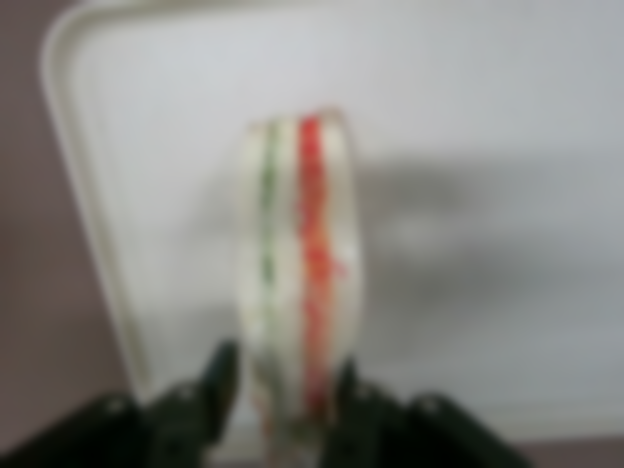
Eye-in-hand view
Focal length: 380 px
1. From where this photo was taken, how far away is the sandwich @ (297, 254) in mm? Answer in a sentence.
The distance from the camera to the sandwich @ (297, 254) is 136 mm.
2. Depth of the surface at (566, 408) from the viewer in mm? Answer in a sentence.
In this image, the depth of the surface at (566, 408) is roughly 242 mm.
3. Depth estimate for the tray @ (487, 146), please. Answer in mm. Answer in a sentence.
The estimated depth of the tray @ (487, 146) from the camera is 194 mm.
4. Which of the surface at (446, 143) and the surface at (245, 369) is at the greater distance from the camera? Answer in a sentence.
Checking the surface at (446, 143) against the surface at (245, 369), the farther from the camera turns out to be the surface at (245, 369).
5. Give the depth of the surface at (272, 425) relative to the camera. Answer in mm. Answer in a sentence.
Measured from the camera, the surface at (272, 425) is 131 mm away.
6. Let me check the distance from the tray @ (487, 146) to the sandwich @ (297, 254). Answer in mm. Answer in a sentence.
The vector from the tray @ (487, 146) to the sandwich @ (297, 254) has a length of 124 mm.
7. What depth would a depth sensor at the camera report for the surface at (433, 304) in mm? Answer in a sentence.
Looking through the camera, the surface at (433, 304) is about 221 mm away.
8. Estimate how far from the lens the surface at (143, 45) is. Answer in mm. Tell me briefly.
The camera depth at the surface at (143, 45) is 184 mm.
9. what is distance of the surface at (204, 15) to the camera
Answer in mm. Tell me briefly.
The surface at (204, 15) sits 179 mm from the camera.
